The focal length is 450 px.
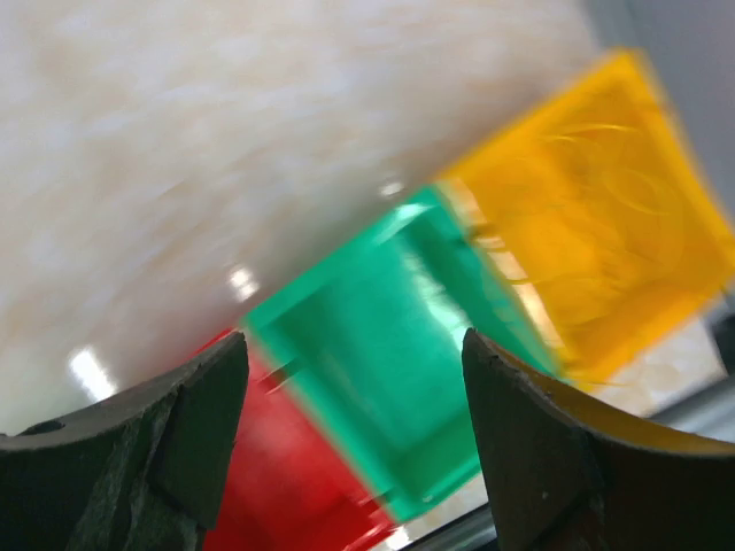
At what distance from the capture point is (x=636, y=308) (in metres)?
0.300

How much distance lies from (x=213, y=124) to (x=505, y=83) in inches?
7.62

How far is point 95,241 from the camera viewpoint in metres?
0.285

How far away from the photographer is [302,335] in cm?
29.5

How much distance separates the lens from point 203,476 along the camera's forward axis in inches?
4.10

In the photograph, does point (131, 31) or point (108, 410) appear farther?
point (131, 31)

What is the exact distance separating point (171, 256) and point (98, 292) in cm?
5.3

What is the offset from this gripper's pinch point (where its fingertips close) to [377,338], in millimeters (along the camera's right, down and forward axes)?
(10, 20, 159)

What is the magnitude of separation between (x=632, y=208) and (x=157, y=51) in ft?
1.022

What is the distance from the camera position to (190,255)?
292 mm

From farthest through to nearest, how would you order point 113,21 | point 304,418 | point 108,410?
point 113,21 > point 304,418 > point 108,410

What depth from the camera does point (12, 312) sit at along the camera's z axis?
0.285 meters

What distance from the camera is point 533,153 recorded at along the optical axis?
0.299 metres

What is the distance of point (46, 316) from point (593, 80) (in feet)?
1.145

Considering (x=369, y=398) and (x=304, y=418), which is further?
(x=369, y=398)

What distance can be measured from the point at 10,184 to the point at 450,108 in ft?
0.926

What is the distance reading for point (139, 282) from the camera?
0.954 feet

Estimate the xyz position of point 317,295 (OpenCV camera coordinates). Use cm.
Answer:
(-3.3, 1.1, 29.8)

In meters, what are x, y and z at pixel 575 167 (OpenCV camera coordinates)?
(0.141, -0.076, 0.302)

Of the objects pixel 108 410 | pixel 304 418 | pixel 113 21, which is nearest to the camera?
pixel 108 410

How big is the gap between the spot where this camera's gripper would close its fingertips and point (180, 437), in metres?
0.069

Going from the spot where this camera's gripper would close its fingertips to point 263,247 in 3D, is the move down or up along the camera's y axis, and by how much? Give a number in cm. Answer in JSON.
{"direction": "up", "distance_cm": 4.1}

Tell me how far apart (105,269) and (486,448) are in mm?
266

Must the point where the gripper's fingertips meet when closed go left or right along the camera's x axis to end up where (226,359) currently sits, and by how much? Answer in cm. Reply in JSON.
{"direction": "left", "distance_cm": 3.4}

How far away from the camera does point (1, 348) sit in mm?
287

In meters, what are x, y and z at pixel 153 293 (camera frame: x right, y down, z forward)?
(-0.140, 0.009, 0.293)
